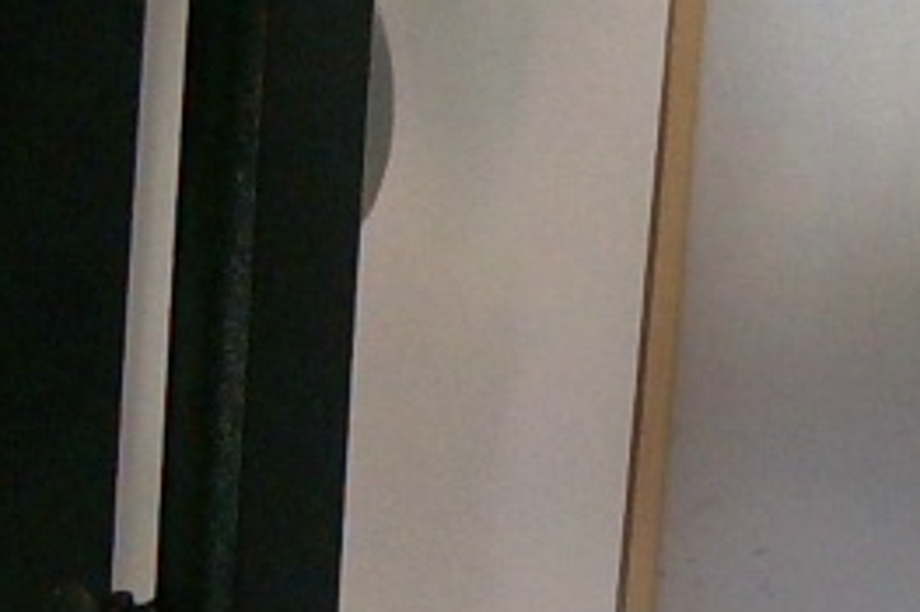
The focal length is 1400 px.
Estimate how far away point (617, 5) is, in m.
0.218
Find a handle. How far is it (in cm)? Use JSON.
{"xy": [285, 232], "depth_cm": 9.1}
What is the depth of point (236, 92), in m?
0.089
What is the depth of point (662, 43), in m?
0.235
